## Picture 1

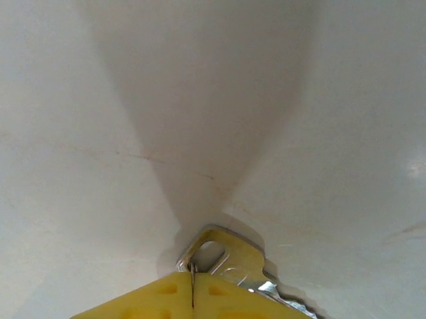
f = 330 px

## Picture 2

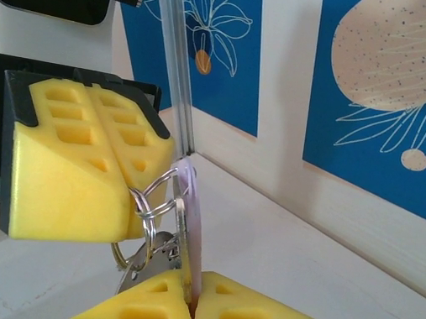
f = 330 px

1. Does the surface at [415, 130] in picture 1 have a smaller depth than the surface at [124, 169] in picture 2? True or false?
true
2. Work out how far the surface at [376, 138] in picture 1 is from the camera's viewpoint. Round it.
about 0.07m
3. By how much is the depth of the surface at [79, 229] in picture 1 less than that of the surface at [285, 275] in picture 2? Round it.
0.49m
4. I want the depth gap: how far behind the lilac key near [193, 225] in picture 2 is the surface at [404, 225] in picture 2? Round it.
about 0.47m
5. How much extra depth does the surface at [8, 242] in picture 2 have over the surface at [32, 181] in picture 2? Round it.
about 0.59m
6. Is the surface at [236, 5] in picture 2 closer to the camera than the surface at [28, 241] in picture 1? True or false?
false
